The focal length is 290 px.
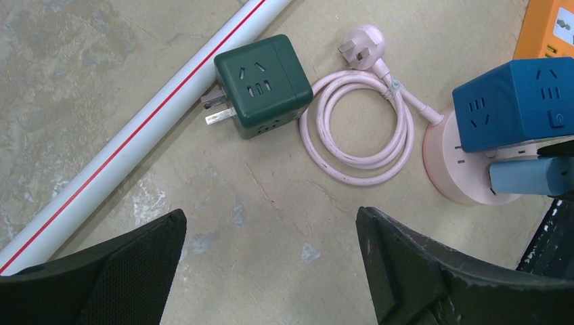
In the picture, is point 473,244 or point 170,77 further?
point 473,244

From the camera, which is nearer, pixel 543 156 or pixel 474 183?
pixel 543 156

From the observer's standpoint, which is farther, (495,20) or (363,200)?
(495,20)

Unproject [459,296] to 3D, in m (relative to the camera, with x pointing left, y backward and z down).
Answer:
(-0.038, -0.064, 0.029)

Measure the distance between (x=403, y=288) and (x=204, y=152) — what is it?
0.639 feet

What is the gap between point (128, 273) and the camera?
0.295 ft

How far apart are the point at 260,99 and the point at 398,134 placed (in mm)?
138

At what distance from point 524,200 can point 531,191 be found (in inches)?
3.85

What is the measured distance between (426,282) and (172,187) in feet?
0.685

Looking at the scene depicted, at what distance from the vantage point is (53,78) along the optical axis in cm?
23.1

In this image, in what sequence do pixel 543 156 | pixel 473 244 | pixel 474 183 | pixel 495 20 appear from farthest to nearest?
pixel 495 20
pixel 473 244
pixel 474 183
pixel 543 156

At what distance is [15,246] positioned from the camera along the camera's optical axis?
19.1 centimetres

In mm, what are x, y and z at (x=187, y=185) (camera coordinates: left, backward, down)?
(86, -240, 17)

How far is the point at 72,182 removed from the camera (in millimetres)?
204

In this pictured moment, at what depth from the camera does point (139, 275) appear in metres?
0.097

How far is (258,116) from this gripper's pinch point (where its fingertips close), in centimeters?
8.0

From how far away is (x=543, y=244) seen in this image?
0.292 metres

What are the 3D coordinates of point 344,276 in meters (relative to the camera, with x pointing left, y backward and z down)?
(-0.047, -0.255, 0.098)

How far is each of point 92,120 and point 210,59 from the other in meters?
0.108

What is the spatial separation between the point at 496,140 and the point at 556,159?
0.128ft

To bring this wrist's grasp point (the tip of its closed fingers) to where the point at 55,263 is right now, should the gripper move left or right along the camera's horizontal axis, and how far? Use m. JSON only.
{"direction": "left", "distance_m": 0.058}

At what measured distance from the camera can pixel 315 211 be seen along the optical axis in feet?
0.843

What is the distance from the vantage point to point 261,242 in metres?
0.246

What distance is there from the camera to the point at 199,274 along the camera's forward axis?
9.22 inches

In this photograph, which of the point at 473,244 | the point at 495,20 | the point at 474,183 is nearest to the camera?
the point at 474,183

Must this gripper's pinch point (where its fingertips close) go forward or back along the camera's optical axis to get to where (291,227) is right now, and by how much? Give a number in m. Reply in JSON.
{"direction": "forward", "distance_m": 0.103}

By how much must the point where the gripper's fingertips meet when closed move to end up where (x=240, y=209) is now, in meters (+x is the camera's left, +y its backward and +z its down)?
(0.035, -0.097, 0.013)
